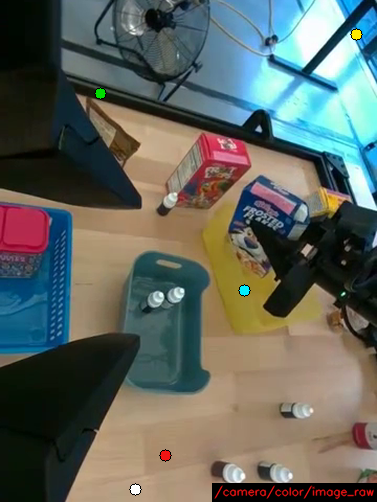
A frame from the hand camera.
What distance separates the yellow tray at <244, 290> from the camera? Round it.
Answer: 0.45 m
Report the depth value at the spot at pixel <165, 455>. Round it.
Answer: 0.38 m
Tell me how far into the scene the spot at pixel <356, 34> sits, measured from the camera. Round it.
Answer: 3.65 m
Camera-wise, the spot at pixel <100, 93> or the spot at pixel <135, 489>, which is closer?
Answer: the spot at pixel <135, 489>
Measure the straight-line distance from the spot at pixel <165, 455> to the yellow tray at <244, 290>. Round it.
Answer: 0.21 m
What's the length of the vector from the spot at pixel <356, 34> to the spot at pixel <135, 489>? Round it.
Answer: 4.64 m
